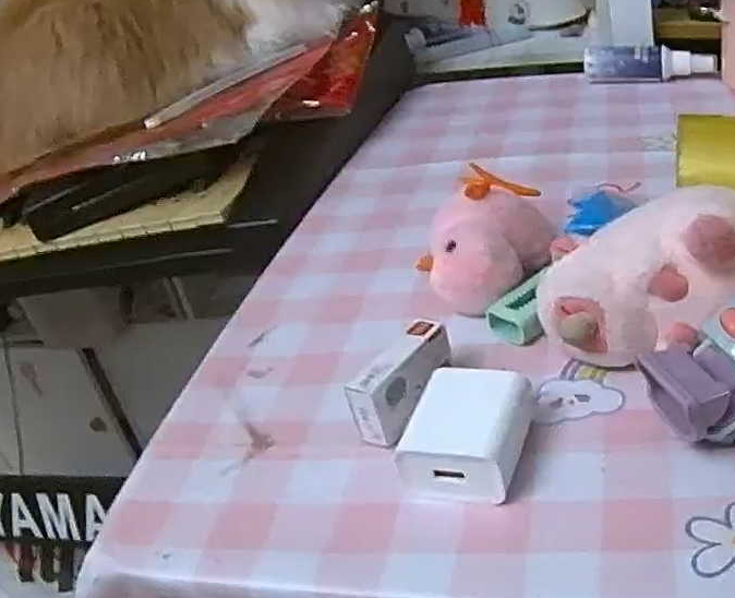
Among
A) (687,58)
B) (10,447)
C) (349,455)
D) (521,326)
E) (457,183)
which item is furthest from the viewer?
(10,447)

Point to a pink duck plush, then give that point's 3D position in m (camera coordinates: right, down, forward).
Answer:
(486, 240), at (0.058, -0.029, 0.402)

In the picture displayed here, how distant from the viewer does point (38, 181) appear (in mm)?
633

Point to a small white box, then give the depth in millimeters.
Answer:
[395,382], 343 millimeters

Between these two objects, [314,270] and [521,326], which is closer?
[521,326]

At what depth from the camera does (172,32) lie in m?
0.68

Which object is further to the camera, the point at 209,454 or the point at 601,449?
the point at 209,454

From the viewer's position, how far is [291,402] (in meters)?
0.39

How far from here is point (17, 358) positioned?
1.27m

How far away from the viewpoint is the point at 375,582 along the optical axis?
286 mm

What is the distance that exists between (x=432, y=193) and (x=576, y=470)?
0.958 feet

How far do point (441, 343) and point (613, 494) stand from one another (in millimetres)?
108

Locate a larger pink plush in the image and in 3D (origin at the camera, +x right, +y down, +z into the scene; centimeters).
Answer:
(666, 276), at (12.0, -1.1, 31.6)

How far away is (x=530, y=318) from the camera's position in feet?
1.26

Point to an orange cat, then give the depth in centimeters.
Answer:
(146, 13), 67.2 centimeters

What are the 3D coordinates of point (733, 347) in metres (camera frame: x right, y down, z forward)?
(0.133, 0.016, 0.279)

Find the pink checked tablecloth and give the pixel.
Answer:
(540, 569)

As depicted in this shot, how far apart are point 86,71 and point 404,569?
520mm

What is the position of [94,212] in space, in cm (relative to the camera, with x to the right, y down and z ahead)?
(-21.9, -7.3, 62.5)

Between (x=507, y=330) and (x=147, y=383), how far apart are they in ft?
3.13

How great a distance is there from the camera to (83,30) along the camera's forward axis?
2.100 feet

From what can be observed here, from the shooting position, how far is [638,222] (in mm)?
337

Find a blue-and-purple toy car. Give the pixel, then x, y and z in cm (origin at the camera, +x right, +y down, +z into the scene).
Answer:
(731, 373), at (13.6, 2.6, 28.4)
